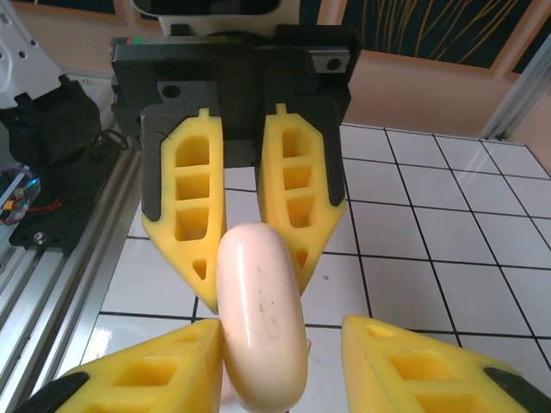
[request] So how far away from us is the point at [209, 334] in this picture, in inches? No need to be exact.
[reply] 3
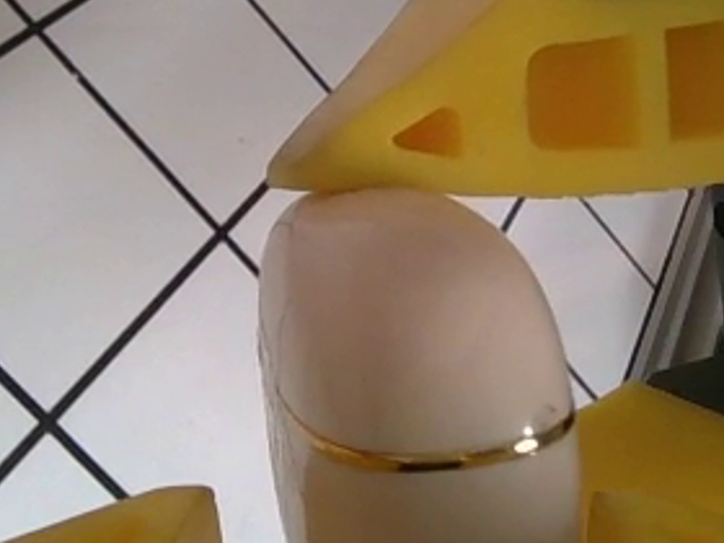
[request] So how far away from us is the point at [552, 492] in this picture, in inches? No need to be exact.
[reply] 3
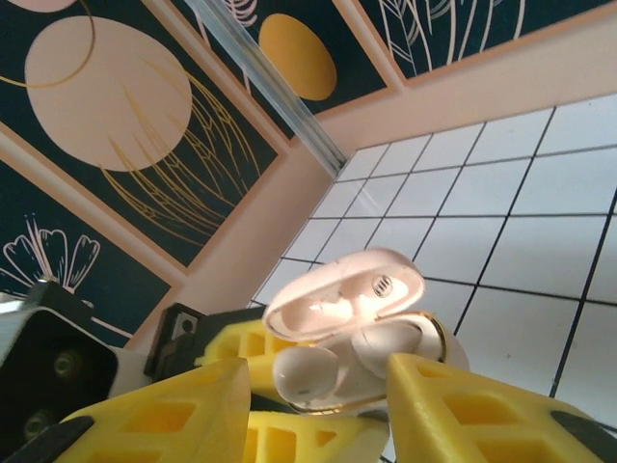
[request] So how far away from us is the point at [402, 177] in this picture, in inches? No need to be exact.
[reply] 26
